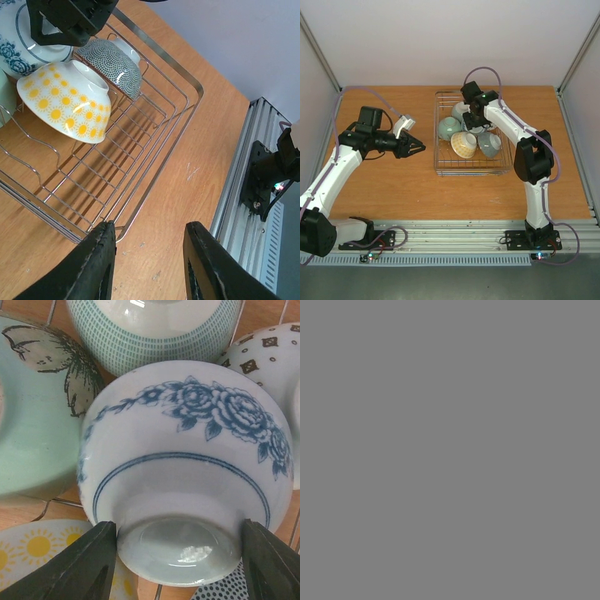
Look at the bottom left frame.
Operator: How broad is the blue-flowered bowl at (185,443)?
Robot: about 9.5 centimeters
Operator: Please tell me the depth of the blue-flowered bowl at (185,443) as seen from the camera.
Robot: about 8.9 centimeters
